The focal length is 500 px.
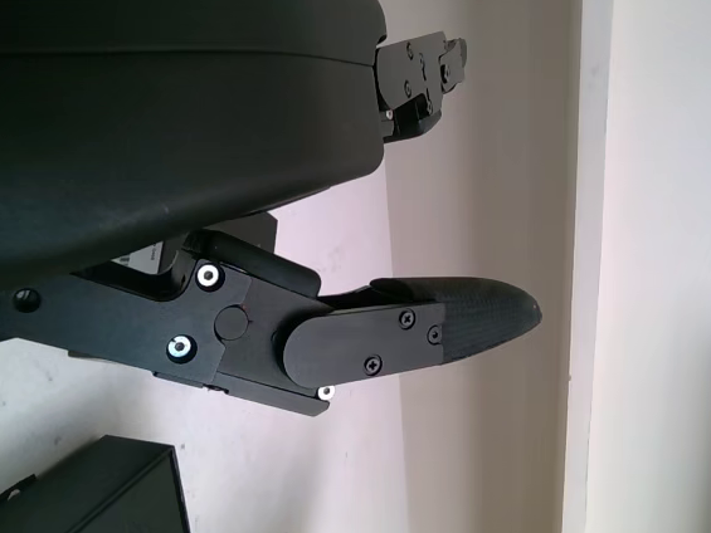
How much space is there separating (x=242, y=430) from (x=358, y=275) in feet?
0.590

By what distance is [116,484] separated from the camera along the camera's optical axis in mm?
154

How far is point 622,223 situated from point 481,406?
0.213 meters

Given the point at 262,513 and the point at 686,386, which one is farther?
the point at 686,386

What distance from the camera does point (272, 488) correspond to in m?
0.293

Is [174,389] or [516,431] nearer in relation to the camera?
[174,389]

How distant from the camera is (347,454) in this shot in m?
0.396

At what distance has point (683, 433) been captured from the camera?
44.3cm

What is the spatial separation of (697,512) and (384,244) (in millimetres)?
380

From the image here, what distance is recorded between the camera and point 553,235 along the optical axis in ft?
1.393

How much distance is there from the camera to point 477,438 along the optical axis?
0.499m

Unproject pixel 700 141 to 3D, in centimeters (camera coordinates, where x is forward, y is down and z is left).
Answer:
(38.6, -9.6, -26.4)

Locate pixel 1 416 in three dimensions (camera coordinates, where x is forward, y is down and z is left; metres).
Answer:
(0.145, 0.046, 0.108)

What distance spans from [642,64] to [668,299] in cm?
19.1

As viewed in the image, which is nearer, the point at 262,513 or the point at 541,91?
the point at 262,513

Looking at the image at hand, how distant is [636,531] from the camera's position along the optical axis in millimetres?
478

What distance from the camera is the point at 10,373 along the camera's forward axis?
0.486 ft

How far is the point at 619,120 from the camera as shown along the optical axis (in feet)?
1.297

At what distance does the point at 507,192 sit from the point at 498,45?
120 millimetres

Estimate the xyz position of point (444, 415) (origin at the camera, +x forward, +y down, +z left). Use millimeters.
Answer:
(506, 153, -91)

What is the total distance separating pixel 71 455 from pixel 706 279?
1.502 ft
